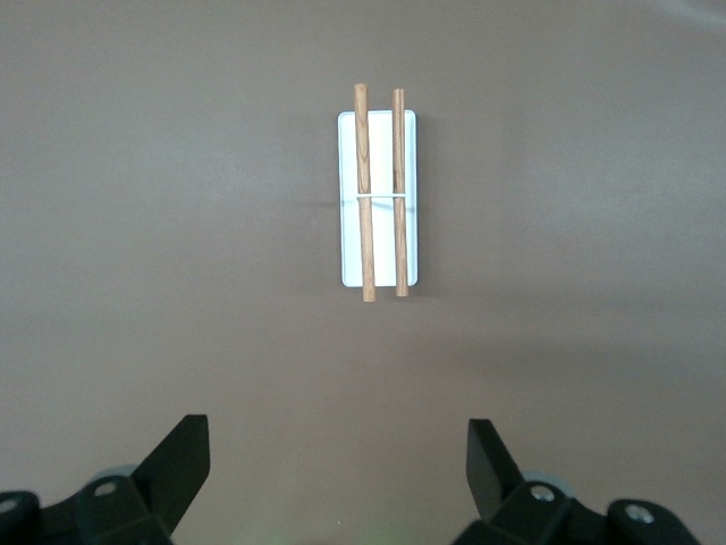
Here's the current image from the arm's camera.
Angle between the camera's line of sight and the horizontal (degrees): 84
